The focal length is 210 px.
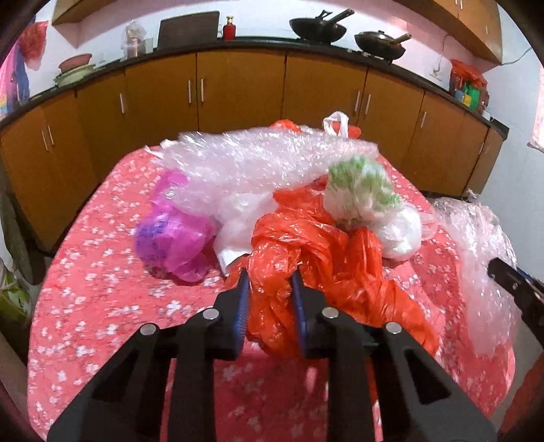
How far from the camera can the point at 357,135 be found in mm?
307

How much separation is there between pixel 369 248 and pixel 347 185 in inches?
1.72

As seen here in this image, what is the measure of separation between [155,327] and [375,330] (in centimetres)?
8.7

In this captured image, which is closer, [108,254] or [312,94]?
[108,254]

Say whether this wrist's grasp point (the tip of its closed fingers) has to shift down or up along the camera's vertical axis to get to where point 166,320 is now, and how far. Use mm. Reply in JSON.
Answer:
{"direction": "down", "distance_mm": 40}

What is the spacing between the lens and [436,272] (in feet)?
0.581

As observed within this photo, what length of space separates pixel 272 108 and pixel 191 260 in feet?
2.864

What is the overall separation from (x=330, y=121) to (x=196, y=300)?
0.246 meters

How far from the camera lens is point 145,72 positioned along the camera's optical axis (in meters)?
0.639

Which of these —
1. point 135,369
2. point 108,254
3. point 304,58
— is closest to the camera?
point 135,369

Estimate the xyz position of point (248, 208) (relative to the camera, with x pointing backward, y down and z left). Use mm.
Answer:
(-139, -8, 15)

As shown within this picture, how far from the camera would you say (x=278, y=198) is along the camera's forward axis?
0.138 m

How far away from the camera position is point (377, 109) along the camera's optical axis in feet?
2.733

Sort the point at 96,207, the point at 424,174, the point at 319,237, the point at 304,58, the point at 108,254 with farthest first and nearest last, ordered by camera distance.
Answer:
1. the point at 424,174
2. the point at 304,58
3. the point at 96,207
4. the point at 108,254
5. the point at 319,237

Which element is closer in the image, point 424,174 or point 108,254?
point 108,254

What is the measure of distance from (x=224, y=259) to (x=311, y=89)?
90.2 centimetres

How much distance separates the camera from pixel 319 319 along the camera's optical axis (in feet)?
0.244

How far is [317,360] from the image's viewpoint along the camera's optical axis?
0.119 metres

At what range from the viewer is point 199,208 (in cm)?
13.2

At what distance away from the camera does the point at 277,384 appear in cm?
10.5

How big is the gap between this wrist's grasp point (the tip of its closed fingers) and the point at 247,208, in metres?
0.047

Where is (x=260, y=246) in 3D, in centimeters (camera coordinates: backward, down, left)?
(-12.0, 1.4, 0.6)

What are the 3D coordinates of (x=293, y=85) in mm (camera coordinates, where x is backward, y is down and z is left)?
(-768, -588, -95)

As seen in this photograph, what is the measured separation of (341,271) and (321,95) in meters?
0.912

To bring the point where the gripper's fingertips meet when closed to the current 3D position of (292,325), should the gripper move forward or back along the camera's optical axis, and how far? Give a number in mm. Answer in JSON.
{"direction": "back", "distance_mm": 29}

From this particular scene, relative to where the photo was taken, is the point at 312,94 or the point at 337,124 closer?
the point at 337,124

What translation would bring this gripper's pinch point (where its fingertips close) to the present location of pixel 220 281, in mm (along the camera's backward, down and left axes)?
(-33, 15, 42)
